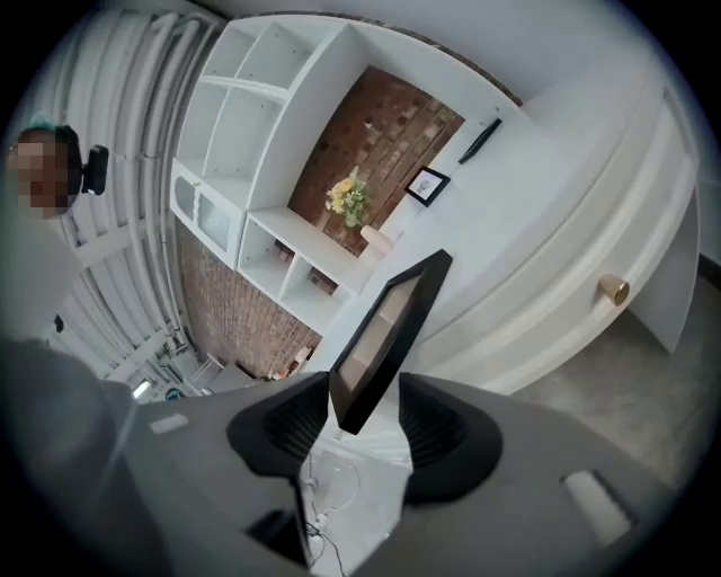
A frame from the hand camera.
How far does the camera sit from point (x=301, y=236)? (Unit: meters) 0.590 meters.
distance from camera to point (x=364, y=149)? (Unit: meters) 0.569 meters.
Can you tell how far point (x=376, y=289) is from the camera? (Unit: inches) 13.9 inches.
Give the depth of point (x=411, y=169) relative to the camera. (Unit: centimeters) 56.9 centimeters.
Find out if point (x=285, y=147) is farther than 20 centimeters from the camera Yes.
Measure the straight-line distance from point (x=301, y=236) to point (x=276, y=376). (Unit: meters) 1.644 meters.
